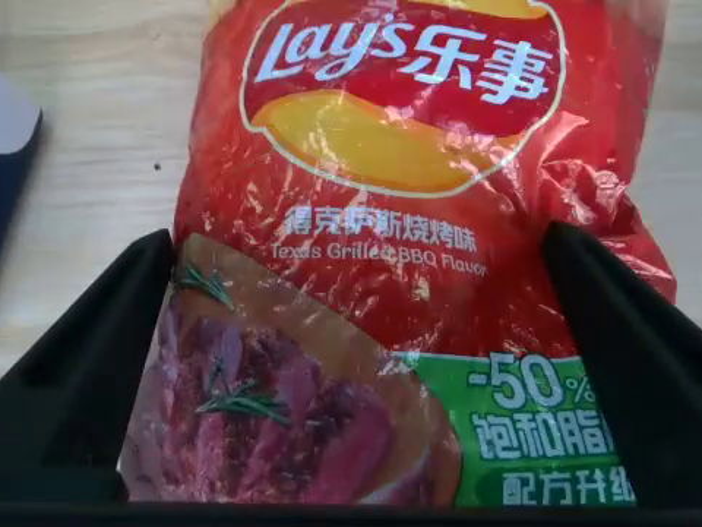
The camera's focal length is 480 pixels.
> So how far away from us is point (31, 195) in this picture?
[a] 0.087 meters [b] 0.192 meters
b
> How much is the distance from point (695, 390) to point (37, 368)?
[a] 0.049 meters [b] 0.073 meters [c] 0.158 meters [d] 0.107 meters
d
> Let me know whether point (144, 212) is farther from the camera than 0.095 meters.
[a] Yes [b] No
a
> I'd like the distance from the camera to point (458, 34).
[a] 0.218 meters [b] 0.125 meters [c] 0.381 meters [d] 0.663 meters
b
